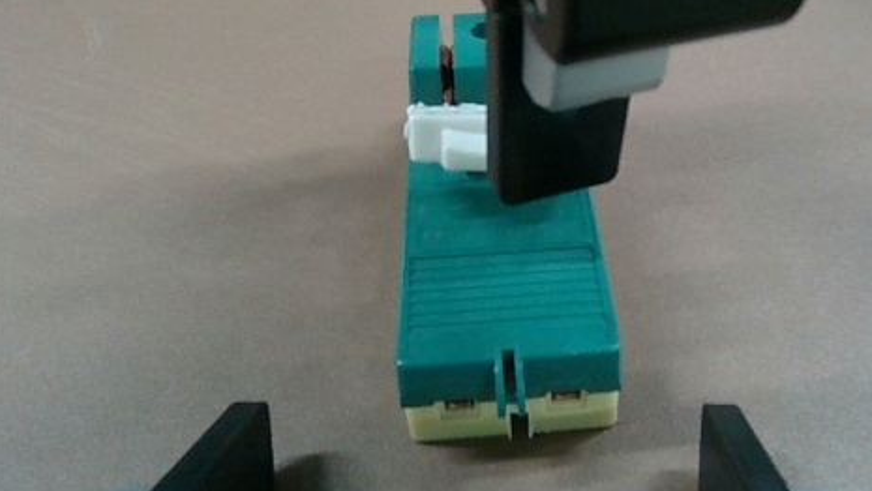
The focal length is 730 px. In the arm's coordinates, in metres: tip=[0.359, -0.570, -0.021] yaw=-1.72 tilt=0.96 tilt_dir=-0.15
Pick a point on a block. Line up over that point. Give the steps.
Block: at (501, 297)
Spot straight below the gripper: (489, 447)
Error right in the image ≈ 0.004 m
Error up in the image ≈ 0.011 m
Image right, in the arm's axes = (cos(yaw), sin(yaw)) = (cos(-1.72), sin(-1.72)) = (-0.149, -0.989)
Image up, in the arm's axes = (-sin(yaw), cos(yaw)) = (0.989, -0.149)
Move = error right · image right + error up · image up = 0.004 · (-0.149, -0.989) + 0.011 · (0.989, -0.149) = (0.010, -0.006) m
Target = tip + move = (0.359, -0.570) + (0.010, -0.006) = (0.369, -0.576) m
Length of the move = √(0.010² + (-0.006)²) = 0.012 m
Lined up to begin with (within 0.02 m)? 0.012 < 0.02, so yes
